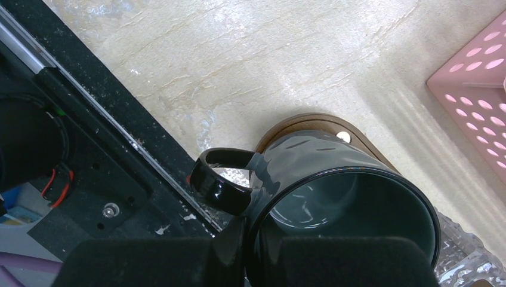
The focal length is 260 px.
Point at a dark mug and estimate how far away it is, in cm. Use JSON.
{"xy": [326, 191], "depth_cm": 19.5}
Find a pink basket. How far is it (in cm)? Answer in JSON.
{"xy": [466, 84], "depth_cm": 16.1}
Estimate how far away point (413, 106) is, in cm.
21.6
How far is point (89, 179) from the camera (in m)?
0.22
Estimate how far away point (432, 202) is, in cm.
23.9
